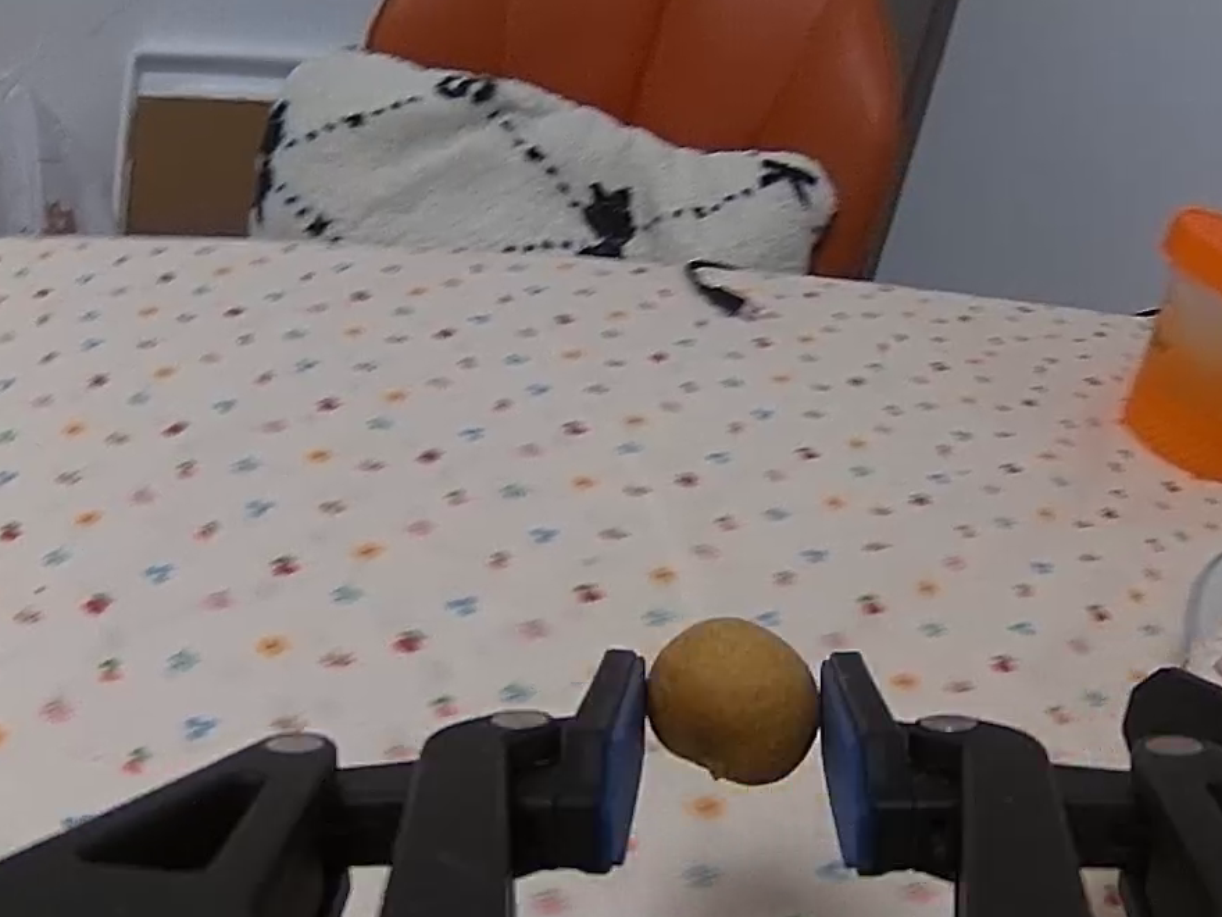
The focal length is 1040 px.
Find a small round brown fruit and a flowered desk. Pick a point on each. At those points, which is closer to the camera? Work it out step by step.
Small round brown fruit: at (729, 717), depth ≈ 13.7 cm
Flowered desk: at (331, 450), depth ≈ 31.7 cm
Comparison: 13.7 < 31.7
Answer: small round brown fruit
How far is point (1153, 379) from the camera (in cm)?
45.5
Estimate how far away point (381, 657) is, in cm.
25.0
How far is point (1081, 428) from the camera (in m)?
0.456
